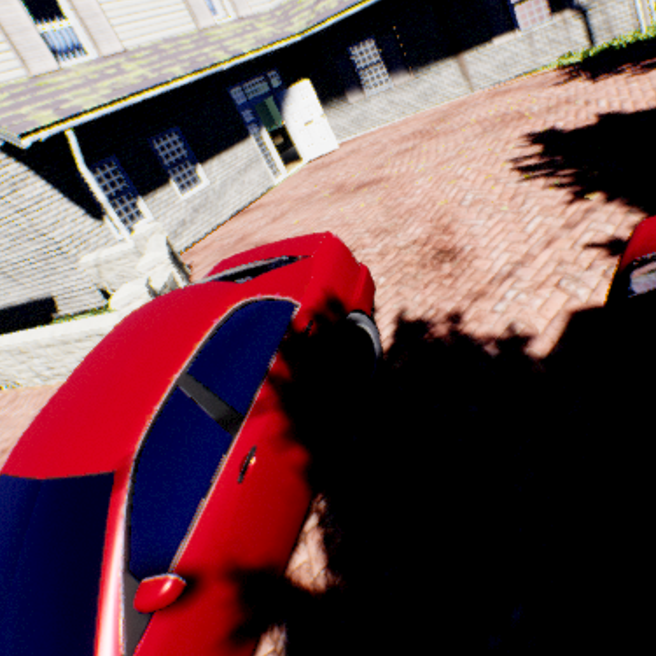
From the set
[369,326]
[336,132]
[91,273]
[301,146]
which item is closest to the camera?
[369,326]

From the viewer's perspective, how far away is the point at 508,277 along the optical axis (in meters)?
5.30

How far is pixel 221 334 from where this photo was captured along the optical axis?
13.2ft

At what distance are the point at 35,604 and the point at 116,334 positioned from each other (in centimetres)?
190

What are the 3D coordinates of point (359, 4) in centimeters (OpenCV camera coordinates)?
(85, -874, 1421)

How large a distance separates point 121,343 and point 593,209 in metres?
4.61

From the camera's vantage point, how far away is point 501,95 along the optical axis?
1271 cm

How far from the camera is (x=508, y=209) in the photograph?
6229 millimetres

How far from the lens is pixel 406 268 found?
624cm

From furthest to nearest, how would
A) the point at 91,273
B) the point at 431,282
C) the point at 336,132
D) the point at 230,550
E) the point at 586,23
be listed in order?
1. the point at 336,132
2. the point at 586,23
3. the point at 91,273
4. the point at 431,282
5. the point at 230,550

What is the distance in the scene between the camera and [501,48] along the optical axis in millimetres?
14188

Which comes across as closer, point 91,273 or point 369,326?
point 369,326

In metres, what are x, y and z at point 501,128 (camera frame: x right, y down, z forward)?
(3.10, -3.57, 9.40)

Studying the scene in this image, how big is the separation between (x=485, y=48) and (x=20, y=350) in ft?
43.2

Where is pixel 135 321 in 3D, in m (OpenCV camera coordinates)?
(-1.49, -0.08, 4.64)

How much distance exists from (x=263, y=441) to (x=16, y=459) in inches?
64.9

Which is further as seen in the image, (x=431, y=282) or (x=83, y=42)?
(x=83, y=42)

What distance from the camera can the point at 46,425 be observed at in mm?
4099

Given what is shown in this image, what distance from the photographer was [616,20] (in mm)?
12473

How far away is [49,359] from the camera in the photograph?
8.57 m

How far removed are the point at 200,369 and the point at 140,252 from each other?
737cm

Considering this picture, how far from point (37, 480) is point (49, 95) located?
945cm

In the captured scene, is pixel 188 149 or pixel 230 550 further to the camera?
pixel 188 149
